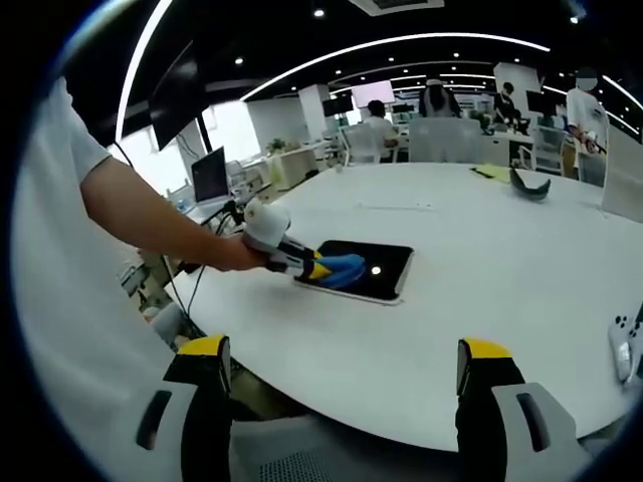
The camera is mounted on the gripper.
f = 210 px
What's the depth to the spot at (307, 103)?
5.26 m

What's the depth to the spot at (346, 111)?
3.44 m

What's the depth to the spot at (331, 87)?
5.46 m

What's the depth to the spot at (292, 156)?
4.04 m

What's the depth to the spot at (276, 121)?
5.27 m

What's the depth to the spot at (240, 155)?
4.57 m

